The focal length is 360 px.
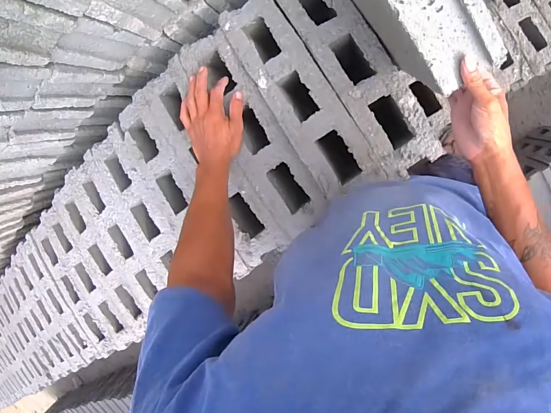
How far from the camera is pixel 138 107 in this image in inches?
25.30

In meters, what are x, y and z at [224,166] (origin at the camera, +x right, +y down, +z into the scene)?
(-0.080, -0.061, 0.560)

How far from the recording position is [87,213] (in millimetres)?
745

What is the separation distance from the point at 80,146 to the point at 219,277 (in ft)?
2.150

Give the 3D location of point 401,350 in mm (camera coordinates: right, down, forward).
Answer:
(65, 79, 177)

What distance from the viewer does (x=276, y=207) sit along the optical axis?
609 millimetres

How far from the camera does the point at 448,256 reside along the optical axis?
25.4cm

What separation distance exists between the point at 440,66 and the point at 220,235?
1.104 ft

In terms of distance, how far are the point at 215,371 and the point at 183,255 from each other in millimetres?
244

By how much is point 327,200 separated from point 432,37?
30.8 centimetres

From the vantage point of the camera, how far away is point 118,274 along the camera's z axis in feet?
2.500

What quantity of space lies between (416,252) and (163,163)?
0.518m

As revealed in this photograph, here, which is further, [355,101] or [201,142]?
[201,142]

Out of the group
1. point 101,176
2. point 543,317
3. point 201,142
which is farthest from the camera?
point 101,176

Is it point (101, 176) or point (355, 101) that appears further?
point (101, 176)

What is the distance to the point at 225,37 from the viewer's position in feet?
1.833

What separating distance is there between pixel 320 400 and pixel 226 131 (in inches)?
18.06

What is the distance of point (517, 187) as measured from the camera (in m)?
0.339

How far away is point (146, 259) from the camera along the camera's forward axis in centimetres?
71.9

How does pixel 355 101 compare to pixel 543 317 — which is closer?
pixel 543 317

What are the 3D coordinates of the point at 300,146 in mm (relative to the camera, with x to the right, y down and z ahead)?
(39, -93, 560)

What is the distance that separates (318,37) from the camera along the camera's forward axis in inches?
20.29

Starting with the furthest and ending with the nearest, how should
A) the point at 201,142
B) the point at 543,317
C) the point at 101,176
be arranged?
the point at 101,176 > the point at 201,142 > the point at 543,317
